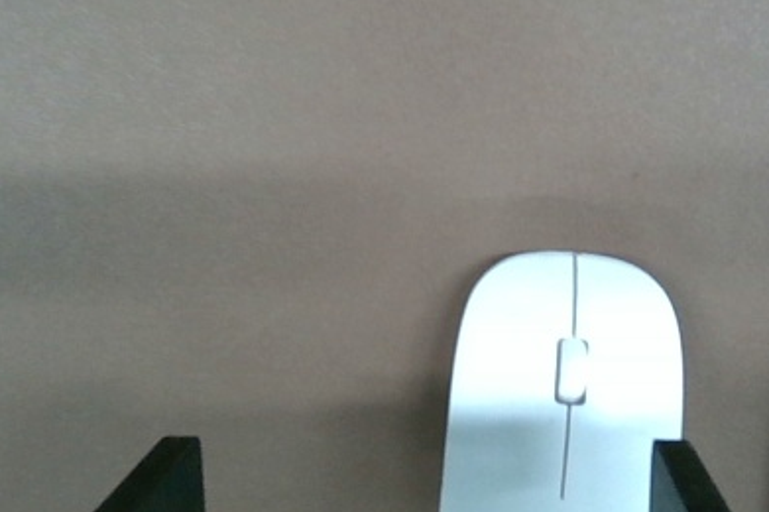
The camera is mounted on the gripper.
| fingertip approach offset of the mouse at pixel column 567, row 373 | 19 mm |
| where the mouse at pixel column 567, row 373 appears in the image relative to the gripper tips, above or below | Above |
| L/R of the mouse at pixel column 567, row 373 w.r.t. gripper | Right |
